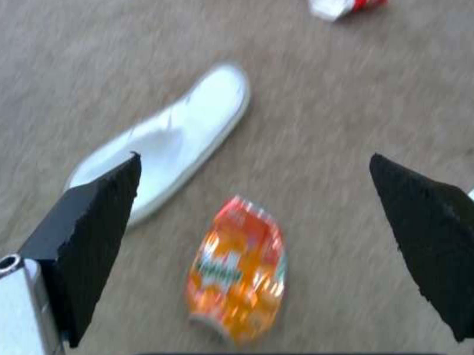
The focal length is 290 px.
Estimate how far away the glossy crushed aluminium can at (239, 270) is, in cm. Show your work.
Real size ~ 8.8 cm
Edges: (197, 252), (283, 290)
Apparent size = sqrt((283 - 197)**2 + (290 - 252)**2) = 94 px
Depth = focal length * real size / apparent size = 290 * 8.8 / 94 = 27.1 cm
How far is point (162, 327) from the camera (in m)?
0.292
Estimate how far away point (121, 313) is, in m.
0.300
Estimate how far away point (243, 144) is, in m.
0.393
